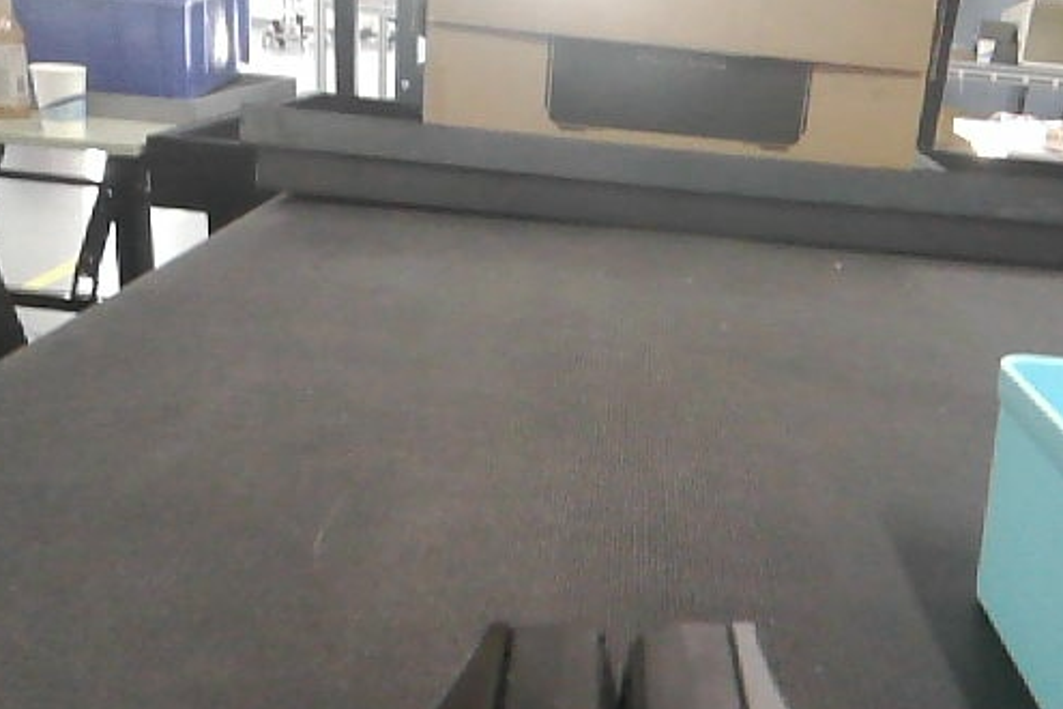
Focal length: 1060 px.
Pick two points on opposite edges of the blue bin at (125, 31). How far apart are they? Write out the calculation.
Physical size ≈ 34.1 cm
Edge pixels: (24, 27), (247, 36)
Size in pixels = √((247 - 24)² + (36 - 27)²) = 223 px
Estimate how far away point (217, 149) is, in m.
1.277
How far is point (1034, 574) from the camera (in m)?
0.380
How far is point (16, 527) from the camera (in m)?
0.428
